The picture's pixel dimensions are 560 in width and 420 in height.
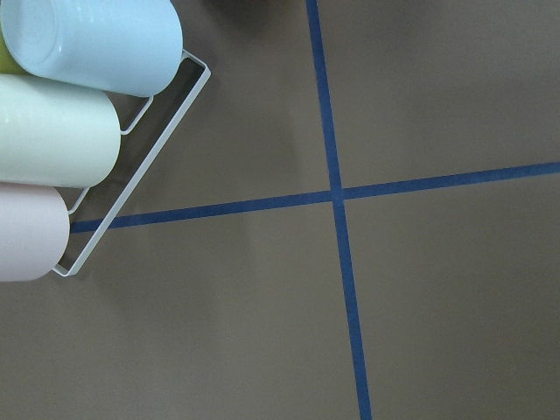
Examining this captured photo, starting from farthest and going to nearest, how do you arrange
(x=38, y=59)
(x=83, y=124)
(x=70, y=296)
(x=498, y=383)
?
(x=70, y=296) → (x=498, y=383) → (x=83, y=124) → (x=38, y=59)

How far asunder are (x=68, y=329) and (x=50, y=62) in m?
0.248

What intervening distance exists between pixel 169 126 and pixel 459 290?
0.955 ft

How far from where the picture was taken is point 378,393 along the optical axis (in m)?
0.350

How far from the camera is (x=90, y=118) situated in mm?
259

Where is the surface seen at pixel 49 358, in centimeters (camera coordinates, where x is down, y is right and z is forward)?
(13.3, -21.0, 36.9)

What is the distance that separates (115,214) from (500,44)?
1.223 feet

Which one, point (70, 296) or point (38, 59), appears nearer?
point (38, 59)

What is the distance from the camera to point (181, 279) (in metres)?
0.364

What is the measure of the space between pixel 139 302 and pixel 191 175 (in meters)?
0.123

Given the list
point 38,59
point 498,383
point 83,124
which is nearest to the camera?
point 38,59

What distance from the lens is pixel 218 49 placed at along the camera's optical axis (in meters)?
0.370

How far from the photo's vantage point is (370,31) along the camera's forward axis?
36.2 centimetres

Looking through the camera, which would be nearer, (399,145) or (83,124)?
(83,124)

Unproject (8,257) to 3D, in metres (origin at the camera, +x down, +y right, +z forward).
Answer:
(0.028, -0.166, 0.248)

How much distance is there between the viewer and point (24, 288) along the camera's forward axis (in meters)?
0.373

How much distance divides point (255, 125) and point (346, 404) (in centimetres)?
25.7

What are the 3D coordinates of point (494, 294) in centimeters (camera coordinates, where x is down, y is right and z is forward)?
(7.0, 18.3, 34.6)

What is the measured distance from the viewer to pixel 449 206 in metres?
0.352

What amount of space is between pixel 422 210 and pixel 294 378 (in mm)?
184

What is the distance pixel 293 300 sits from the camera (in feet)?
1.172

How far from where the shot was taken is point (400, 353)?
350mm

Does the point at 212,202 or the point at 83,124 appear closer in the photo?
the point at 83,124
